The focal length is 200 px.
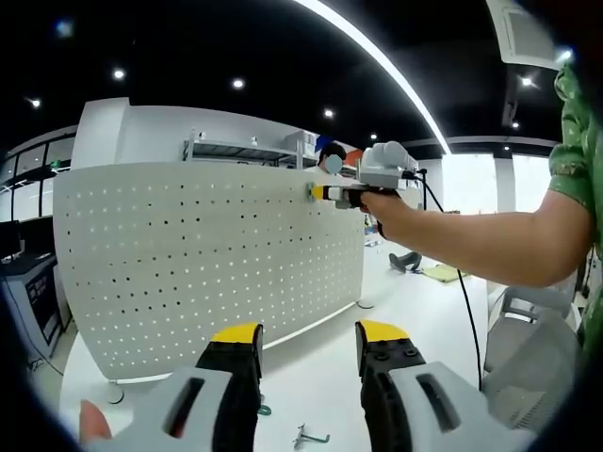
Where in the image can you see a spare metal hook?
[305,437]

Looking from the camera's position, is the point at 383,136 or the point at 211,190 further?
the point at 383,136

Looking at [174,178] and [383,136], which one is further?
[383,136]

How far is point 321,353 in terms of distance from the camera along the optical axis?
35.8cm

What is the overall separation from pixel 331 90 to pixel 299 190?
3.159 metres

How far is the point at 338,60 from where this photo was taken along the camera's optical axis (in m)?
1.893

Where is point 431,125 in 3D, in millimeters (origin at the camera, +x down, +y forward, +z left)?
(-1914, 2722, -2290)

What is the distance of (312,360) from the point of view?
33.8cm

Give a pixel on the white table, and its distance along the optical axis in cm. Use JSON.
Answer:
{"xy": [311, 367], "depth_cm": 31.5}

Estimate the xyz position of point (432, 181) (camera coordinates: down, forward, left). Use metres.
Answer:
(-1.391, 4.664, -3.561)

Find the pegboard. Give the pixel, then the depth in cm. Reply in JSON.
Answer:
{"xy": [207, 254], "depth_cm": 28.7}

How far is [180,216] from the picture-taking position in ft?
0.831

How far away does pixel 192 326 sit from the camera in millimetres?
270

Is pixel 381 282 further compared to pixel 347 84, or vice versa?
pixel 347 84

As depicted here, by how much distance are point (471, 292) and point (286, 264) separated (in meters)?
0.685

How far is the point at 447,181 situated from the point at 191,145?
570.8cm

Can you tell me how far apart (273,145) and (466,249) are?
3.357m

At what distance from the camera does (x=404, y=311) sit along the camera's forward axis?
0.501 m

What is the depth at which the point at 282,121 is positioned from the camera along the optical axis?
10.459ft

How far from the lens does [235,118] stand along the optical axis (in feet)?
8.541
